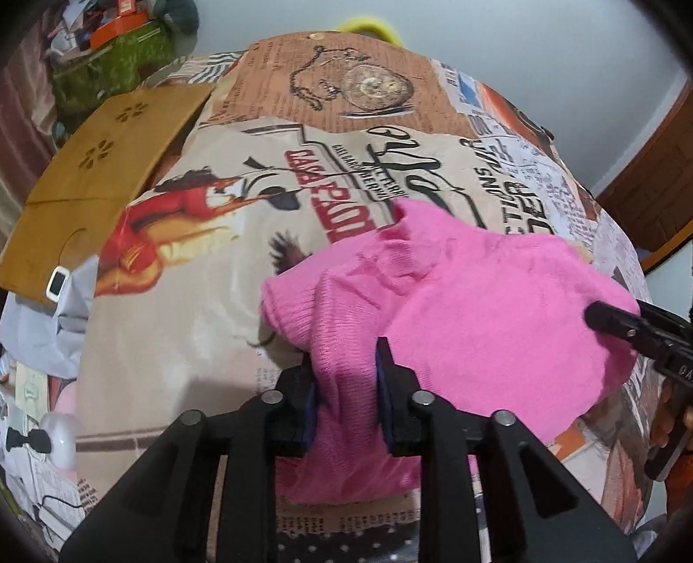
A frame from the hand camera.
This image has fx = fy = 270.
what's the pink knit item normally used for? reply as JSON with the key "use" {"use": "worn as clothing"}
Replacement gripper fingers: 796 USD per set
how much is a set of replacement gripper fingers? 796 USD
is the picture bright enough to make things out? Yes, it's lit well enough
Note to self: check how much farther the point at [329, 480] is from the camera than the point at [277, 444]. Close to 1.0 inches.
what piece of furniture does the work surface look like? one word Bed
